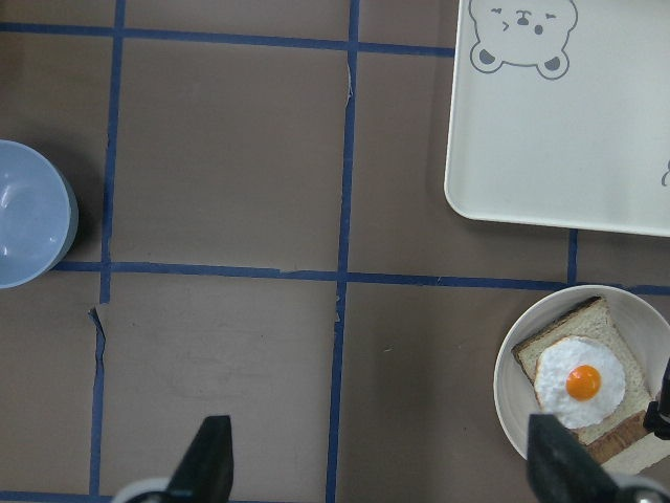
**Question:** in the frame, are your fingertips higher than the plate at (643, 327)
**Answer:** No.

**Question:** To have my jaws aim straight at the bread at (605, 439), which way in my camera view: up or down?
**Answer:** It has to go down to point at the bread at (605, 439).

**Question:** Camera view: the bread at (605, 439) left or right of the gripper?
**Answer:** Right for the bread at (605, 439).

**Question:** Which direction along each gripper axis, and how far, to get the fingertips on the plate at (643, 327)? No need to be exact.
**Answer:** The TCP reaches the plate at (643, 327) after a tool-frame translation of 30 cm to the right, 6 cm down and 33 cm forward.

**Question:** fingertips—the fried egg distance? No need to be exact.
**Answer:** I estimate 39 cm.

